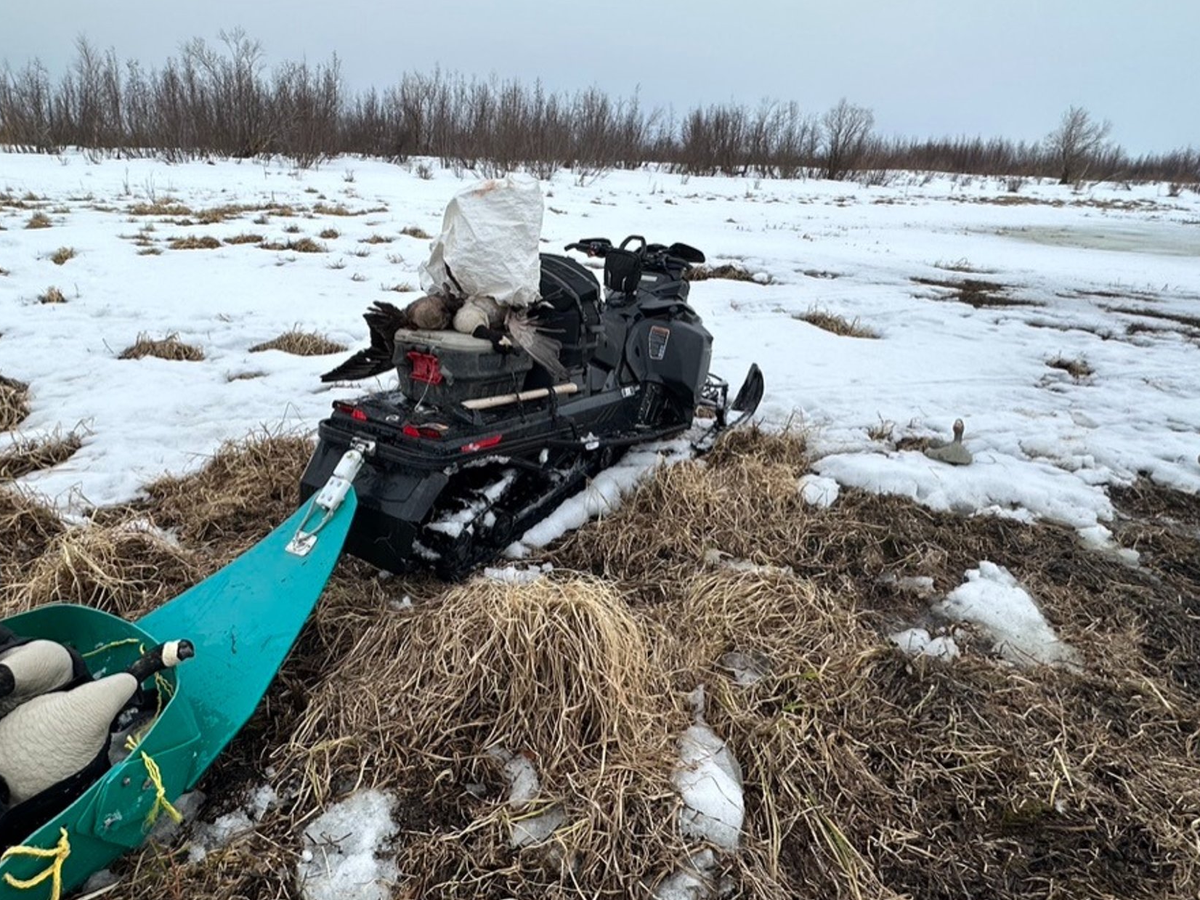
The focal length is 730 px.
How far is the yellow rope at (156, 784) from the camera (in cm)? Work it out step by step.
Opposite edges: (130, 736), (176, 824)
Physical size ≈ 23.6 cm
Size in pixels = √((176 − 130)² + (824 − 736)²) = 99 px
Depth = focal length × physical size / size in pixels = 730 × 23.6 / 99 = 174.0 cm
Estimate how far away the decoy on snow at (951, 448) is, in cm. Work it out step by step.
Opposite edges: (924, 452), (971, 452)
Physical size ≈ 25.9 cm
Size in pixels = 971 − 924 = 47 px
Depth = focal length × physical size / size in pixels = 730 × 25.9 / 47 = 402.3 cm
